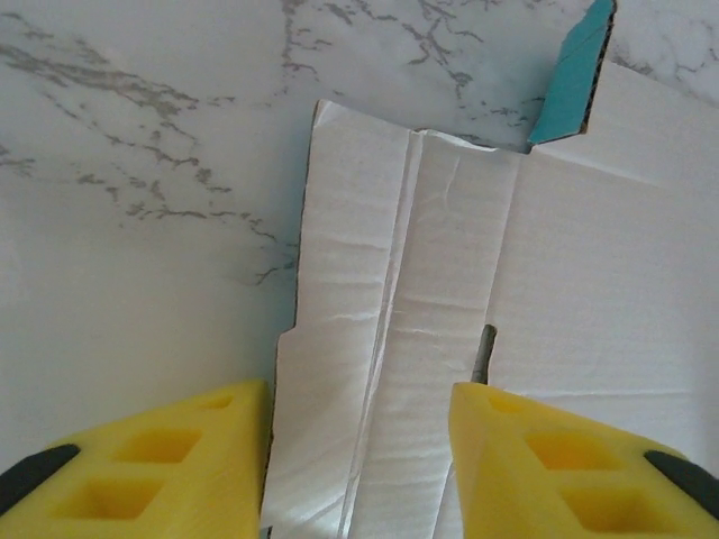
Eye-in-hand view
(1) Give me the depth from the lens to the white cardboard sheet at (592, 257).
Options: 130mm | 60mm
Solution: 130mm
